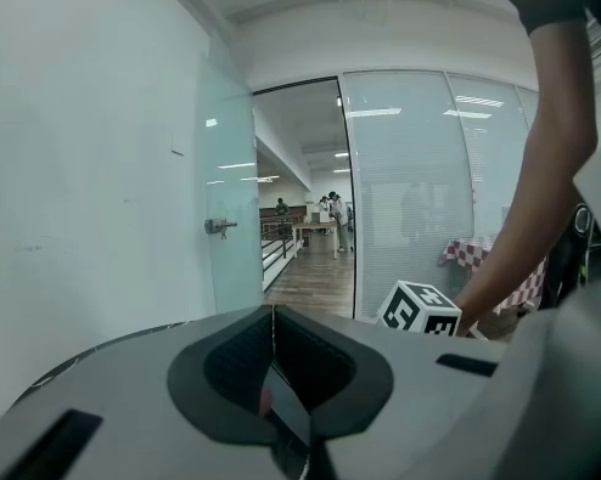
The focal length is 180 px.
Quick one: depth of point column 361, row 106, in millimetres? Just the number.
1334
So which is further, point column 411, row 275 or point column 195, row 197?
point column 411, row 275
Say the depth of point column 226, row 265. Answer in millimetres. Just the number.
1173
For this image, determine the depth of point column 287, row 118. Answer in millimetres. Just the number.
1870
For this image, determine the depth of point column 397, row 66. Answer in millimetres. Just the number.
1164
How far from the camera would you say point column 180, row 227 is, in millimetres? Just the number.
815
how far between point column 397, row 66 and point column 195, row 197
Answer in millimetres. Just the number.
2011
